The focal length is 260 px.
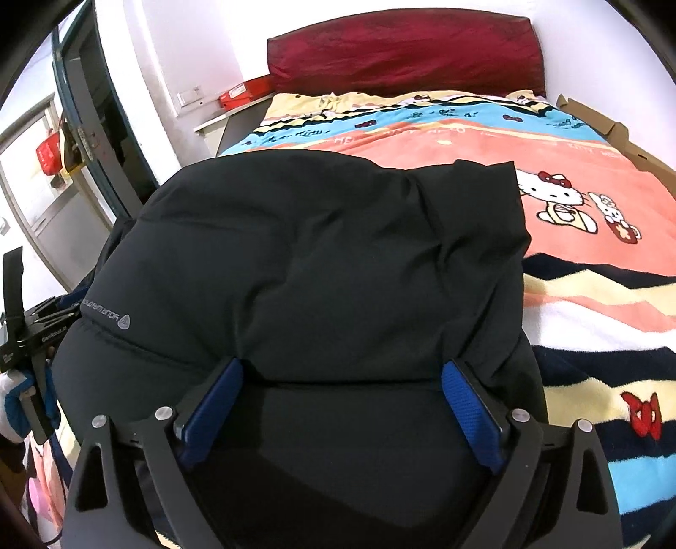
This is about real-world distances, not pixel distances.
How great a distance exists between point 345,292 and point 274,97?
153.6 cm

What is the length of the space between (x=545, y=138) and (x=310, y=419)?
2.815 ft

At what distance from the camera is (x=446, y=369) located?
104 mm

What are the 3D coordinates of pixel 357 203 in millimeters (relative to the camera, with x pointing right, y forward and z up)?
(6, 122, 41)

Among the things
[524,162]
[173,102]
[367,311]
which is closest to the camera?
[367,311]

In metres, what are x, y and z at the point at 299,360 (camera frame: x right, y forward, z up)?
(-0.020, 0.112, -0.032)

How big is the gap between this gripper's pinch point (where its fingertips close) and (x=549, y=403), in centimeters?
17.0

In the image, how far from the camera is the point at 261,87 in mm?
1082

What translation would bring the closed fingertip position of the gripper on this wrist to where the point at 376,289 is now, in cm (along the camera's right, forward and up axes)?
(1.3, -1.7, 3.6)

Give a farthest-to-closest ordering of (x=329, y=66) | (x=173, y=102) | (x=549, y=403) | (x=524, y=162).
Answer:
(x=329, y=66) → (x=173, y=102) → (x=524, y=162) → (x=549, y=403)

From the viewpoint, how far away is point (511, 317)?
4.15 inches

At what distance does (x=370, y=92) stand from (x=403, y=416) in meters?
1.402

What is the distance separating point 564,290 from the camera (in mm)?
187

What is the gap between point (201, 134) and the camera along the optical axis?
3.485ft

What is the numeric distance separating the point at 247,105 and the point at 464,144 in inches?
45.68

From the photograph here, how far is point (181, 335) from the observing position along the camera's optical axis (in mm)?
111

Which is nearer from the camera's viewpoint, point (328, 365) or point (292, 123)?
point (328, 365)

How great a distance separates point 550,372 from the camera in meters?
0.155

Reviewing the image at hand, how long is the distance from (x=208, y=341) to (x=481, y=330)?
0.432ft

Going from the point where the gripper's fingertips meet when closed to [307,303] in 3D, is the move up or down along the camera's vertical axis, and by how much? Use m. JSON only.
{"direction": "up", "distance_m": 0.030}

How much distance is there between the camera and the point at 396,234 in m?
0.120

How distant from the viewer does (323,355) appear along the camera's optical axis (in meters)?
0.112

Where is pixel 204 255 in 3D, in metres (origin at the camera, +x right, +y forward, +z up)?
(-0.072, 0.120, 0.017)

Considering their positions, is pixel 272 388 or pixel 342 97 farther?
pixel 342 97

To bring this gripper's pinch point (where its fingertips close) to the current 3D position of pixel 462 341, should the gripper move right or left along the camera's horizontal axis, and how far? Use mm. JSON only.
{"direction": "right", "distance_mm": 52}

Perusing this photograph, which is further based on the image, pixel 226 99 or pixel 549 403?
pixel 226 99
